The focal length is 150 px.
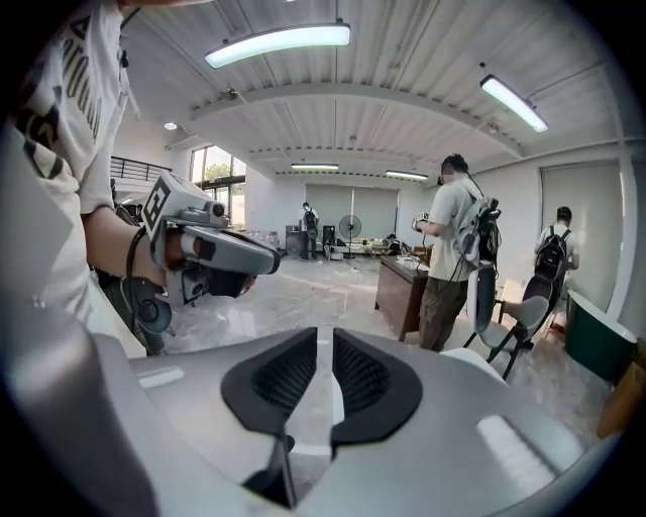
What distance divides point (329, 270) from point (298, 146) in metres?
3.07

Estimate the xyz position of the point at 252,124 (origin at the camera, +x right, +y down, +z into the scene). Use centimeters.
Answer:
(-132.7, -237.0, 207.6)

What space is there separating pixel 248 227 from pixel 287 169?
8.552ft

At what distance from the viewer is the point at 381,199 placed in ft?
16.29

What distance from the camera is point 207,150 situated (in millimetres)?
5131

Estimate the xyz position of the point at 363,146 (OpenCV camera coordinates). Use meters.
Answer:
(0.848, -2.473, 2.964)

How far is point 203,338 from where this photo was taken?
1.20 m

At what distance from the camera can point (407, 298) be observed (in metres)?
1.23

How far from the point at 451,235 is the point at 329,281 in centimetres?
243.8

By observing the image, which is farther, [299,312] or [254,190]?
[254,190]

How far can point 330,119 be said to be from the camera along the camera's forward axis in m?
2.08

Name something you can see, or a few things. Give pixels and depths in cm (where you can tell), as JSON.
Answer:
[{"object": "wooden desk", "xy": [399, 283], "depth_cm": 139.5}, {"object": "chair", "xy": [505, 313]}]

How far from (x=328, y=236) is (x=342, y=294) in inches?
111.15

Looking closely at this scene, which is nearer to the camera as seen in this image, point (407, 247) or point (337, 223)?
point (407, 247)

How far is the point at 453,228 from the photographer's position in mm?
801

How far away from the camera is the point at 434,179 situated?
3.82 metres

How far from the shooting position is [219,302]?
192.3cm

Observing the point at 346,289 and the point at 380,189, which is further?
the point at 380,189
